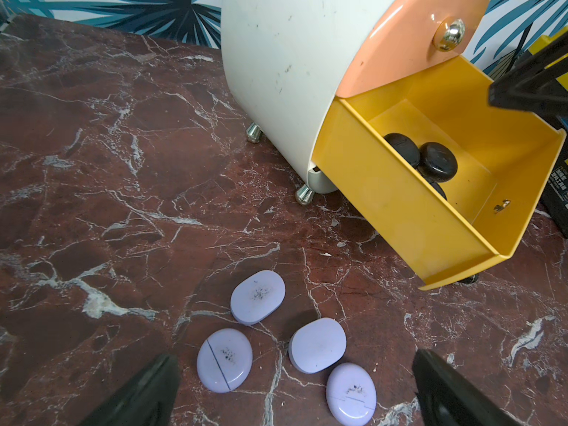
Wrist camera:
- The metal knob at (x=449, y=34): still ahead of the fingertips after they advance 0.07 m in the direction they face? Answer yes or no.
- Yes.
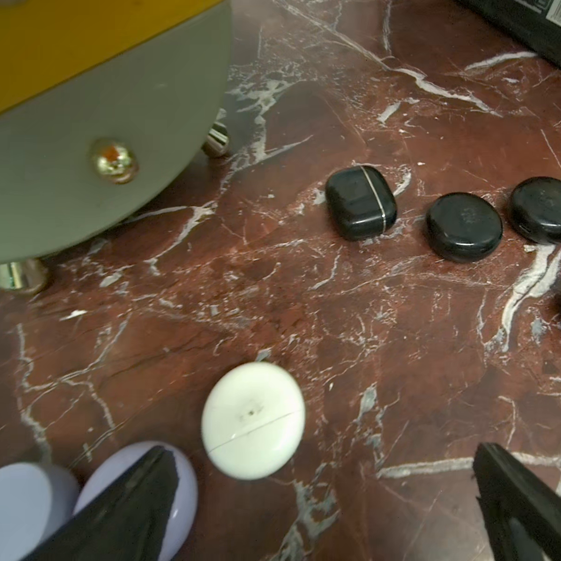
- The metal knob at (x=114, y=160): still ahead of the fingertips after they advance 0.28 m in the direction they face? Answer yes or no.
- No.
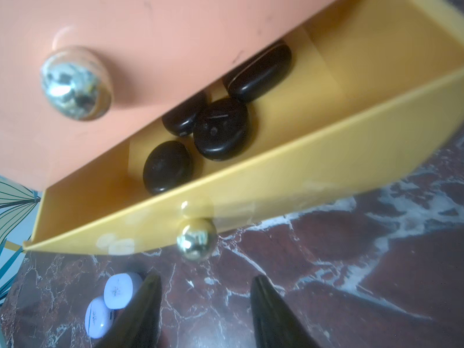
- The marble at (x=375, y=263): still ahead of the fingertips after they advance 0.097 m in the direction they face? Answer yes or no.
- No.
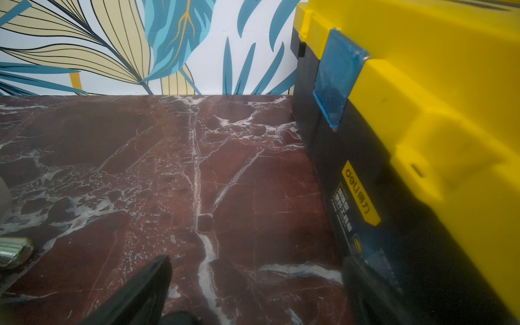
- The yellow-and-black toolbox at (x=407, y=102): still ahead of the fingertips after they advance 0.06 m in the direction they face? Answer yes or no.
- No.
